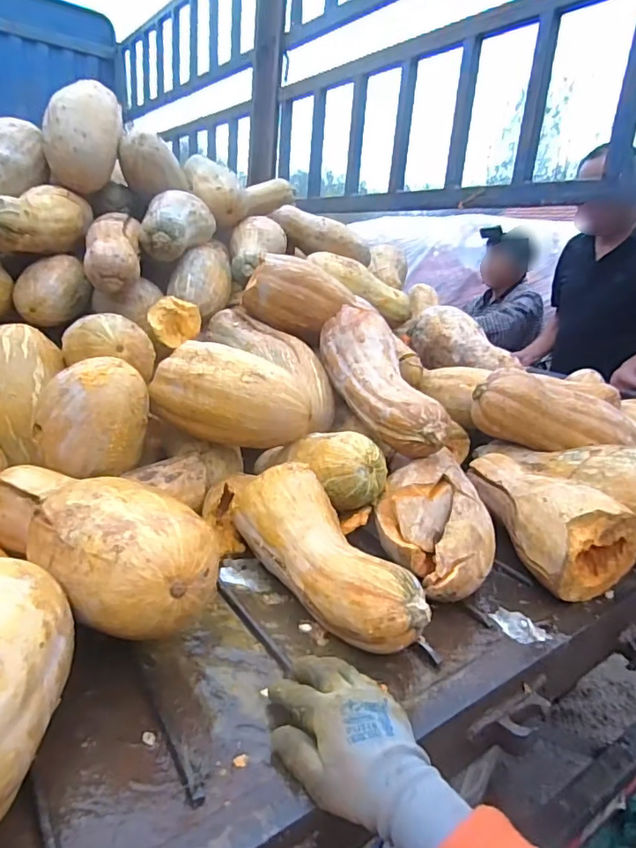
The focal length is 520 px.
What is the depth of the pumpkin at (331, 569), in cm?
56.7
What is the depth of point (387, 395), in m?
0.75
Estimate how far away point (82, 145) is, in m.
0.96
